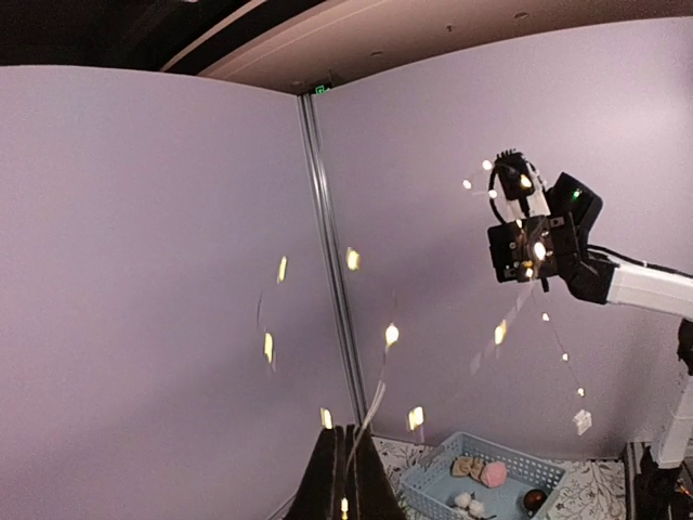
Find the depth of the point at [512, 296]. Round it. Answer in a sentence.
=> The distance from the camera to the point at [512, 296] is 74 centimetres.
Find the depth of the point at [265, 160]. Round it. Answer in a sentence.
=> The distance from the camera to the point at [265, 160] is 78 centimetres.
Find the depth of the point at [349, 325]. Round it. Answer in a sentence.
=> The distance from the camera to the point at [349, 325] is 97 centimetres.
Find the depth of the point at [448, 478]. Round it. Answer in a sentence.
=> The distance from the camera to the point at [448, 478] is 71 centimetres.
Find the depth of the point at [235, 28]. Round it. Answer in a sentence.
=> The distance from the camera to the point at [235, 28] is 198 centimetres.
